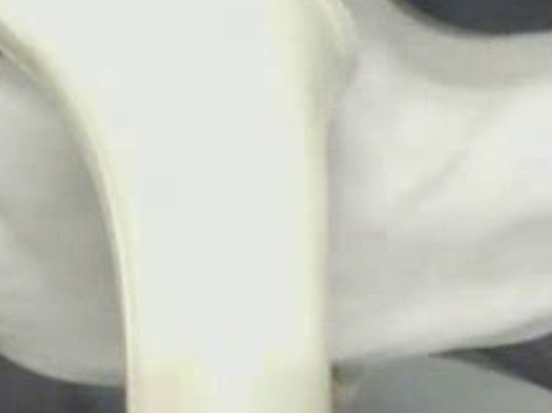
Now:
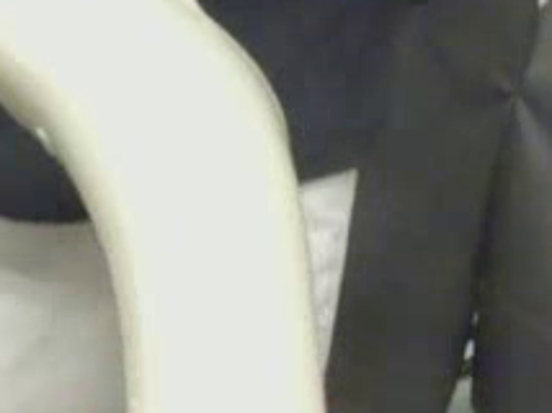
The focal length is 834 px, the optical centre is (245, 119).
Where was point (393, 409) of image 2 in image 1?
out of view
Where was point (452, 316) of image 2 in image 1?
out of view
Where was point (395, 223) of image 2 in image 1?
out of view
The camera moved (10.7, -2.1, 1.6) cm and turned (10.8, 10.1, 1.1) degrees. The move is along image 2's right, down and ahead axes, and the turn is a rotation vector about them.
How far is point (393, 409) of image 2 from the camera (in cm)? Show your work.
Match in image 1: out of view, so can't triangulate
Depth by eye ~ 104.9 cm
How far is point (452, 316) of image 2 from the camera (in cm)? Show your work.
Match in image 1: out of view, so can't triangulate
Depth by eye ~ 101.4 cm
